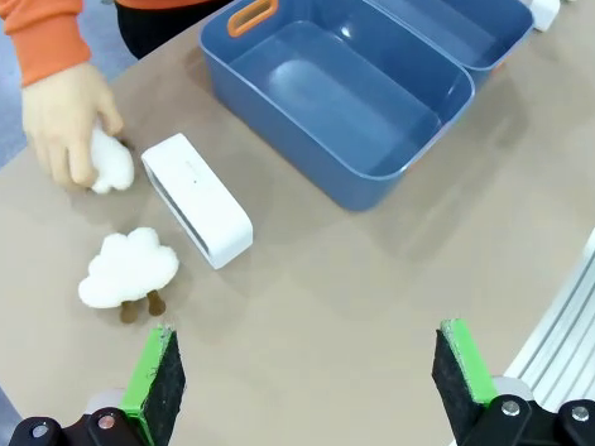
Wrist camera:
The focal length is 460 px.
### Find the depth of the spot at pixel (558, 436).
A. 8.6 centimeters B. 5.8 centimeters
A

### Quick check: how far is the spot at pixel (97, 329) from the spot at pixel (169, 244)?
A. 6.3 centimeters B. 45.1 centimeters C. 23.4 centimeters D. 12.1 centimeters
D

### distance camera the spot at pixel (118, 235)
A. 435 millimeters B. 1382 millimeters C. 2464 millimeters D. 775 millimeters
A

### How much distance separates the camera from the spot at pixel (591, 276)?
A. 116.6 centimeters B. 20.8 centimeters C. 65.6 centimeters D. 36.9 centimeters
C

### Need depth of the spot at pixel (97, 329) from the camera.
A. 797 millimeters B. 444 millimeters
B

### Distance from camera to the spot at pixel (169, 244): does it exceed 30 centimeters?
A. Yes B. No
A

